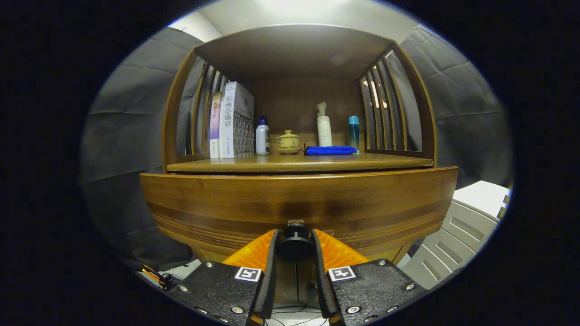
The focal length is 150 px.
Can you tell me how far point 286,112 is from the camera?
24.36 inches

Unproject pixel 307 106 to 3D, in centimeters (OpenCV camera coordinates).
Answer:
(6.1, -32.3, 61.0)

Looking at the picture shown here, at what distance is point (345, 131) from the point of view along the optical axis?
0.614m

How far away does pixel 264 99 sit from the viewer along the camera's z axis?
1.995 feet

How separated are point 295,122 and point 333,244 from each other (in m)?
0.600

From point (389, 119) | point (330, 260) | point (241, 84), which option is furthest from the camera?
point (241, 84)

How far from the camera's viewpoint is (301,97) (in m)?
0.602

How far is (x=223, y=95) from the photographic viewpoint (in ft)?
1.241

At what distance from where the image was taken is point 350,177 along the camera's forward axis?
155mm

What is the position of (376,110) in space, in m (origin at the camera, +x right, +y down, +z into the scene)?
(0.285, -0.233, 0.418)

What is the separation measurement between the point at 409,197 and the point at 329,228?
12.0 centimetres

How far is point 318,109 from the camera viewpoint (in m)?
0.552

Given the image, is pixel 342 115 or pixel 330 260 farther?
pixel 342 115

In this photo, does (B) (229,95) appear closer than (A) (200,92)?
No

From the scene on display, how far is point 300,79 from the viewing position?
1.785 feet

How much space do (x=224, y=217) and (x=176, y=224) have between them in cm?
12.1

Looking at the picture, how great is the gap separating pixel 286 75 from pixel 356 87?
1.084 ft

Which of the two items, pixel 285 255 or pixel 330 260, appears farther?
pixel 285 255

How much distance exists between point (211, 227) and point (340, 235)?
17.4 centimetres

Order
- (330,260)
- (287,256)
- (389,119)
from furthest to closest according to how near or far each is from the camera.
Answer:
(389,119), (287,256), (330,260)

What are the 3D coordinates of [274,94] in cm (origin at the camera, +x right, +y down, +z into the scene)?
(-9.2, -39.3, 60.2)

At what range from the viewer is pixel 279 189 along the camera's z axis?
158 millimetres

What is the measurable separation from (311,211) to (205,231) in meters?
0.160
